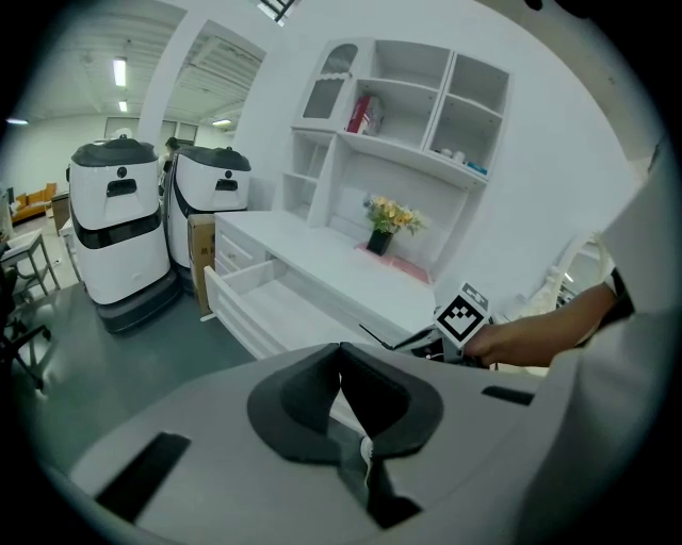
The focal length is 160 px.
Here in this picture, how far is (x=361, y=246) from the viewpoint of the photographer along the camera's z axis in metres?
0.841

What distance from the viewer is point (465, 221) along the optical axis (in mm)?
602

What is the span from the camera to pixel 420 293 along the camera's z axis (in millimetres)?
605

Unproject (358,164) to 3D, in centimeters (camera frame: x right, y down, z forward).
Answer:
(11.6, -63.7, 87.0)

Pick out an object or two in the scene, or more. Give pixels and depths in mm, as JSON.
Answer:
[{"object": "drawer", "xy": [264, 301], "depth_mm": 476}]

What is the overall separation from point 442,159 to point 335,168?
54.0 centimetres

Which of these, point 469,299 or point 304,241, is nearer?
point 469,299

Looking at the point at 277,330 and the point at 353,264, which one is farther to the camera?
the point at 353,264

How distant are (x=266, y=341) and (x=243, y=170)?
1225mm

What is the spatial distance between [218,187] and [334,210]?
80.2 centimetres

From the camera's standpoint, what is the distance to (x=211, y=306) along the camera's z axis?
389 millimetres

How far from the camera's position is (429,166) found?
0.612 m

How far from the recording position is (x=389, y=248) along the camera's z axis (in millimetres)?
939

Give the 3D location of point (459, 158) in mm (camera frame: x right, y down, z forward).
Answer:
(528, -489, 521)

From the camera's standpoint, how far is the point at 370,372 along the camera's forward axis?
0.072m

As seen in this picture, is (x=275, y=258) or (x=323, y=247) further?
(x=323, y=247)

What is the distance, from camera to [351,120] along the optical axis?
65.3 centimetres

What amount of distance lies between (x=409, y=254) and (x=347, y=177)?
61.0 centimetres
